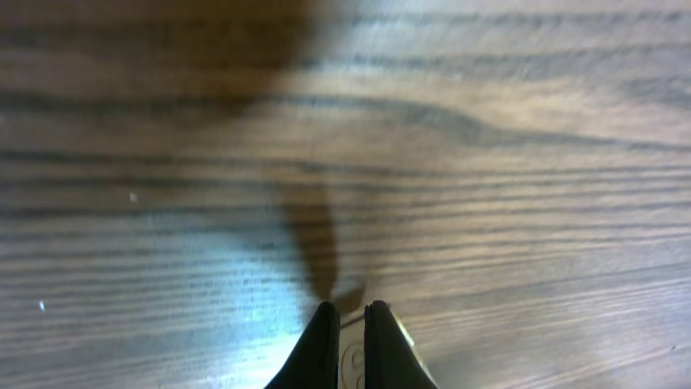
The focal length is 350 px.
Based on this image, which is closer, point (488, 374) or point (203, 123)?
point (203, 123)

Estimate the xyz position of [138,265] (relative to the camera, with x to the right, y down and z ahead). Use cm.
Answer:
(-4.6, 1.5, 7.7)

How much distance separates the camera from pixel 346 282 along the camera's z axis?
9.8 centimetres

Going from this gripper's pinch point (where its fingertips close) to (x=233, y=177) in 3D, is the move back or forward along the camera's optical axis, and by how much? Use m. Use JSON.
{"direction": "back", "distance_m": 0.027}

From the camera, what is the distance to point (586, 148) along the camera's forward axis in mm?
88

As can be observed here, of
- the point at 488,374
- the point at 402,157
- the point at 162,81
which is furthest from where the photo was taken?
the point at 488,374

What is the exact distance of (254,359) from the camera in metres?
0.11

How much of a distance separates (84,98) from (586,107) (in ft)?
0.32

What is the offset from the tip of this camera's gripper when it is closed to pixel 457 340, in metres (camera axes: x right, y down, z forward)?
(0.045, 0.025, 0.045)

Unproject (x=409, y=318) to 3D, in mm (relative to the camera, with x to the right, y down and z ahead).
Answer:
(22, 42, 119)

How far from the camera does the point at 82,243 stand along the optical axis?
0.07 m

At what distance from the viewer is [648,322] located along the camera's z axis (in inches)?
7.18

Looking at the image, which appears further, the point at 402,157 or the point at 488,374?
the point at 488,374

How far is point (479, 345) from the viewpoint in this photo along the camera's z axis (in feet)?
0.49

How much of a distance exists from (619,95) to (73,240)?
0.397ft

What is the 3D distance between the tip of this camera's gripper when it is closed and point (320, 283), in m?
0.01

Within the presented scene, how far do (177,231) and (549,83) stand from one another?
84mm

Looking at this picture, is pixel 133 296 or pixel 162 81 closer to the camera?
pixel 162 81

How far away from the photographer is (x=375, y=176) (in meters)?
0.08

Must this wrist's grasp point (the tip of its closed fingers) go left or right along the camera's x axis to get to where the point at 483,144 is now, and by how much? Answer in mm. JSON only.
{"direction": "right", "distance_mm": 32}

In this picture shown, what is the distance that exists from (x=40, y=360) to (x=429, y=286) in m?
0.11

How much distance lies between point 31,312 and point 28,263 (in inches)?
0.66

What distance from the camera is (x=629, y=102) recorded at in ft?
0.27

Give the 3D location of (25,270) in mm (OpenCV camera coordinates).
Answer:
(-65, 15, 70)

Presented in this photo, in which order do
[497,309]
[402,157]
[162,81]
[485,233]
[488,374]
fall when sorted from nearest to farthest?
[162,81] < [402,157] < [485,233] < [497,309] < [488,374]

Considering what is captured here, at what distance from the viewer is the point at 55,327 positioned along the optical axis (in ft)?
0.27
